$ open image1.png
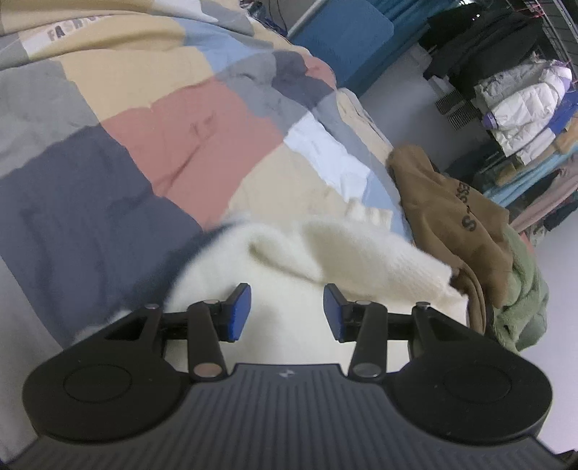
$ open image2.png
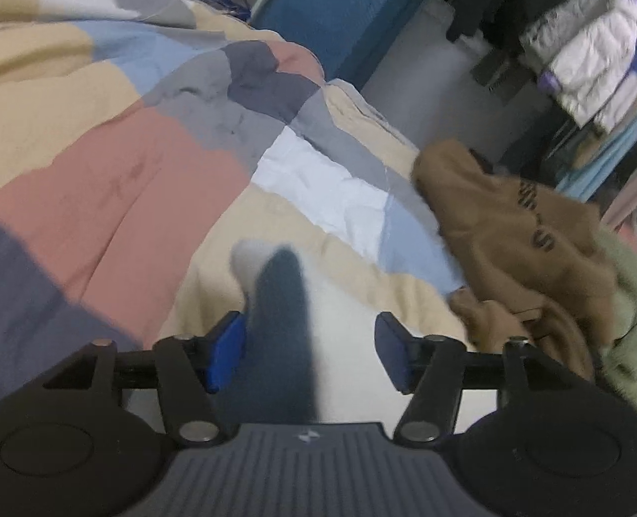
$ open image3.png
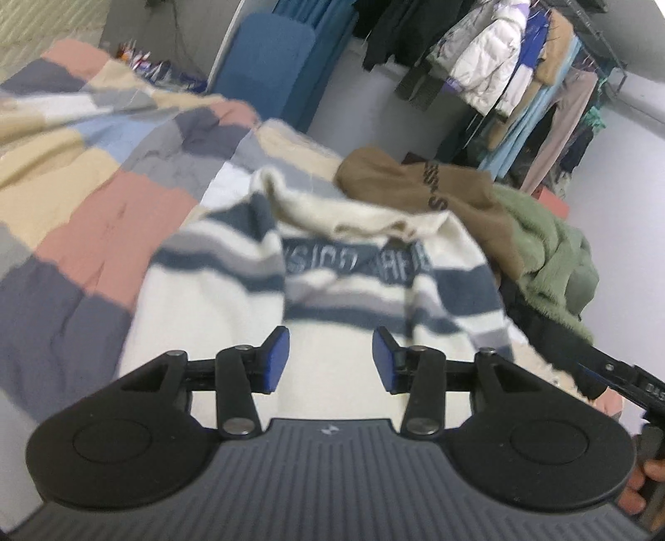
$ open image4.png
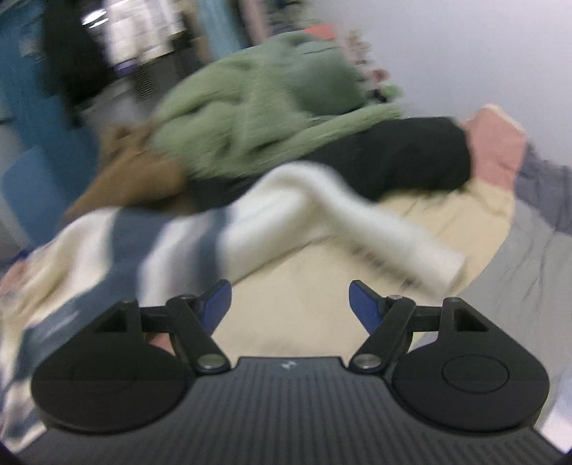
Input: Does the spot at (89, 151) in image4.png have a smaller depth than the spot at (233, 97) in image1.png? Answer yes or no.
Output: No.
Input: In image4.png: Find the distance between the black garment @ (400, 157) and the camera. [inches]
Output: 12.6 inches.
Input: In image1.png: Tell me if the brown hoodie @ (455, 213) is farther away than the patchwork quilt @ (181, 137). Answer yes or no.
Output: Yes.
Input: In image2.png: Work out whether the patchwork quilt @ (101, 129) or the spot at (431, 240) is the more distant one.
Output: The spot at (431, 240).
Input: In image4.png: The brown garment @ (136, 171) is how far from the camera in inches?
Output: 14.0 inches.
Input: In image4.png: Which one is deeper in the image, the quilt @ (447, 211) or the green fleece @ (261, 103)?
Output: The green fleece.
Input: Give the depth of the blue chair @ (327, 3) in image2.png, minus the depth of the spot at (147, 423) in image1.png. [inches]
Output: 45.3 inches.
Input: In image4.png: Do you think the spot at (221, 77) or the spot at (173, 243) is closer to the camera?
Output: The spot at (173, 243).
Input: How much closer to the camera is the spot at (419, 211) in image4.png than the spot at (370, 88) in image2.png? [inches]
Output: 75.5 inches.
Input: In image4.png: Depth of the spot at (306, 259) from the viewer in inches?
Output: 12.9 inches.
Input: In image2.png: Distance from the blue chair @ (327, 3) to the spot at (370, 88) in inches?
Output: 43.4 inches.
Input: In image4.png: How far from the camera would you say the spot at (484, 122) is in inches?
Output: 14.1 inches.
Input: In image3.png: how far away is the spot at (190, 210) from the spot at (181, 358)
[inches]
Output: 16.5 inches.
